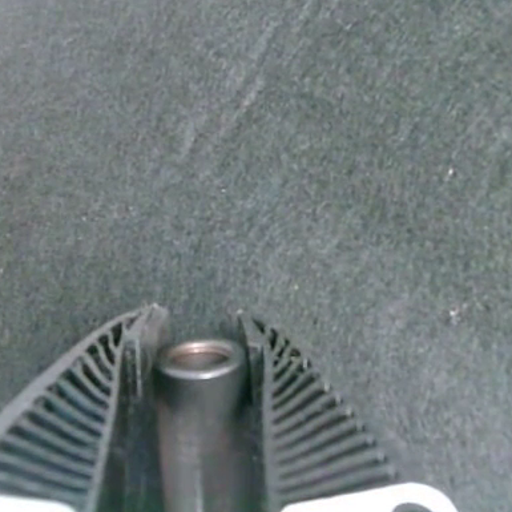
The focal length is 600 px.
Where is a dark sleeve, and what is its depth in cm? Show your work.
Position in the image: (200, 431)
Edges: (158, 442), (242, 442)
Apparent size = 242 - 158 = 84 px
True size: about 1.7 cm
Distance = focal length * true size / apparent size = 600 * 1.7 / 84 = 12.1 cm
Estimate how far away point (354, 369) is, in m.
0.14
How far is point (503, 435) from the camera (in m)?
0.12
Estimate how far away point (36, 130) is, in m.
0.20
